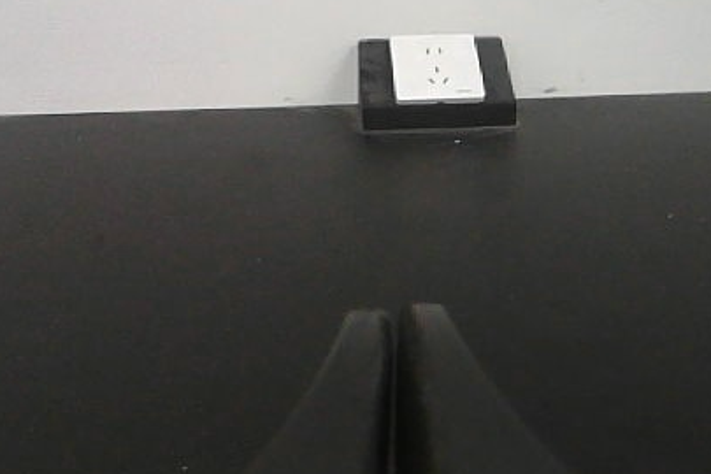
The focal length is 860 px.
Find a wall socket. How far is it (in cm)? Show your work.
Pixel: (438, 69)
Edges: (394, 70), (480, 67)
Size in pixels = sqrt((480 - 394)**2 + (70 - 67)**2) = 86 px
Actual size ~ 8.4 cm
Depth = focal length * actual size / size in pixels = 860 * 8.4 / 86 = 84.0 cm
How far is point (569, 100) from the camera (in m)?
0.897
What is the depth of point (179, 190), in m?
0.679
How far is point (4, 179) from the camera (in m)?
0.702
